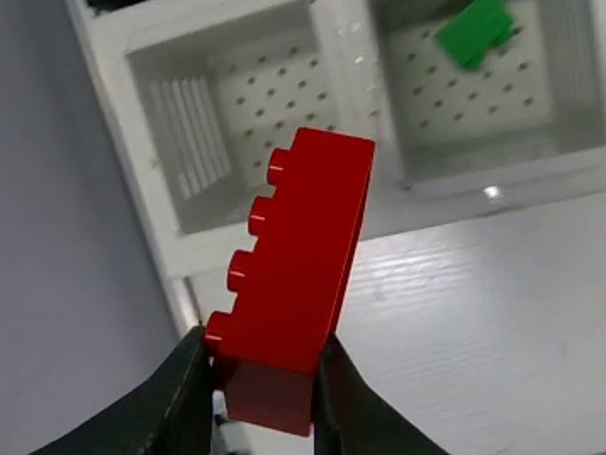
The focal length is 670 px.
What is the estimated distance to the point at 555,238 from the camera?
37.4cm

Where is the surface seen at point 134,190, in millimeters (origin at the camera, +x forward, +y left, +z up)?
(437, 110, 24)

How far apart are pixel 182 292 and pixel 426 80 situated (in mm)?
210

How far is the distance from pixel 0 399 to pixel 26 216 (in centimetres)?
9.6

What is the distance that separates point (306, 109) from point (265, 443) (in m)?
0.222

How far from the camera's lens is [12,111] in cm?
34.8

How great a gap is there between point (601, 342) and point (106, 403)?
0.285 m

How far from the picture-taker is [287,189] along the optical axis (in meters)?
0.150

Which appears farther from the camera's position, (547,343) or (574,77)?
(547,343)

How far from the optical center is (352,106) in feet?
0.809

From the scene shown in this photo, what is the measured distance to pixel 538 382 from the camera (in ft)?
1.292

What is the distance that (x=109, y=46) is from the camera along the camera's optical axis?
25.7cm

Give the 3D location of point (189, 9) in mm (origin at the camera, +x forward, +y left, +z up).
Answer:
(249, 42, 80)

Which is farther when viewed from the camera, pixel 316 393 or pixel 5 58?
pixel 5 58

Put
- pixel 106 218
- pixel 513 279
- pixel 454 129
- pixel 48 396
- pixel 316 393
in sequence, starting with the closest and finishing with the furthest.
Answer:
pixel 316 393 < pixel 48 396 < pixel 454 129 < pixel 513 279 < pixel 106 218

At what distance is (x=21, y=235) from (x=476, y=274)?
24.9 cm

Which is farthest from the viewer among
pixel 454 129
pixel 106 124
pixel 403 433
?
pixel 106 124

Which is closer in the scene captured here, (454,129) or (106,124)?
(454,129)

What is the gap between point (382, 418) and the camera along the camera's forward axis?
3.69 inches

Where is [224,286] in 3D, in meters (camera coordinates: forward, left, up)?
(0.430, 0.051, -0.038)

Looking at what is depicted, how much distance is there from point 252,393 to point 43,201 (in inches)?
10.04

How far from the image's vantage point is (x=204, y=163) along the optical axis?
31.8 centimetres

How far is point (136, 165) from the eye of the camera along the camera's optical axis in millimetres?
266
